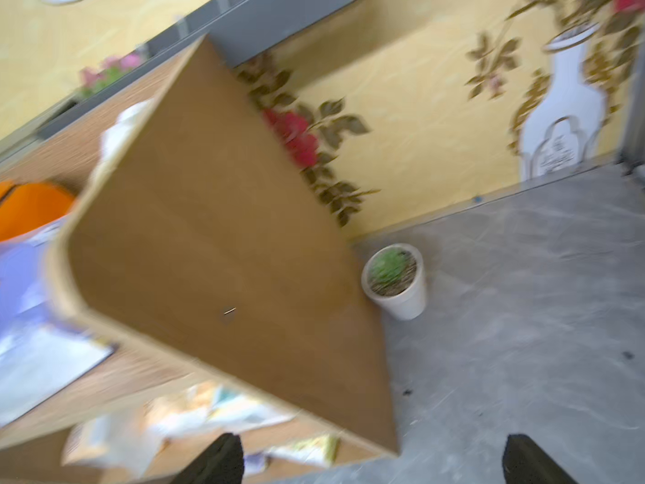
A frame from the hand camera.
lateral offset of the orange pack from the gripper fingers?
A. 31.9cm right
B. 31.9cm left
B. 31.9cm left
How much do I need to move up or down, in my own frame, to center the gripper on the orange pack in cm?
1.5cm up
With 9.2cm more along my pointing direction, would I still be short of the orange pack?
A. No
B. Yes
B. Yes
